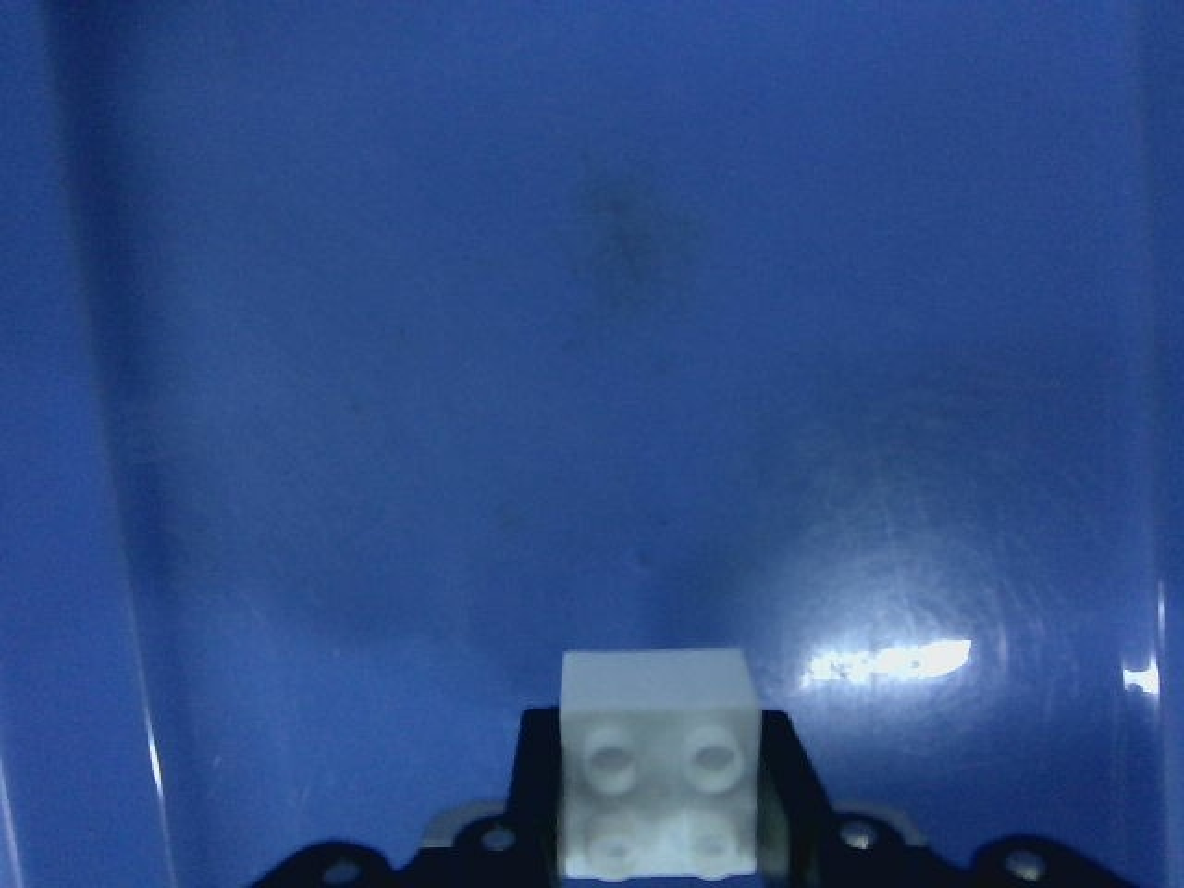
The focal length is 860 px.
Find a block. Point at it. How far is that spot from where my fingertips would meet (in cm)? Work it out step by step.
Where the fingertips would meet: pixel (663, 755), depth ≈ 16.0 cm
Block: pixel (659, 726), depth ≈ 13.6 cm
Forward = object depth - fingertip depth = 13.6 - 16.0 = -2.4 cm
Right of the fingertips ≈ -0.2 cm
Down from the fingertips ≈ -1.3 cm
Total distance = √(forward² + right² + down²) = √((-2.4)² + (-0.2)² + (-1.3)²) = 2.7 cm
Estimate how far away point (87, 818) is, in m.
0.172
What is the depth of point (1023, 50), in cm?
17.3
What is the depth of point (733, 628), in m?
0.182
